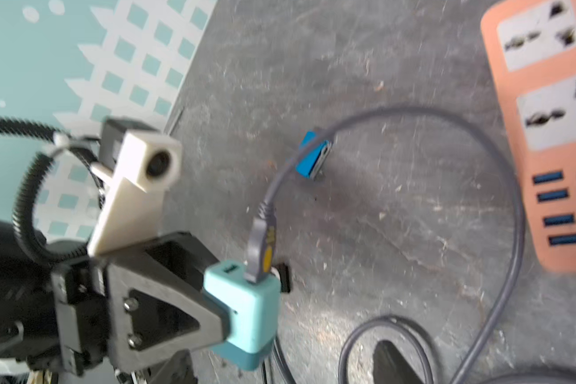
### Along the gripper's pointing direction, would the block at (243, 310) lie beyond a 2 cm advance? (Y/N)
Y.

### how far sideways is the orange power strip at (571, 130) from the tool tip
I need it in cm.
15.6 cm to the right, more or less.

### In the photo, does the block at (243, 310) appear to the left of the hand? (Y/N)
Y.

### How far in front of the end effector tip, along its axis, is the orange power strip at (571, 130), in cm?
Roughly 9.8 cm ahead of the tips.

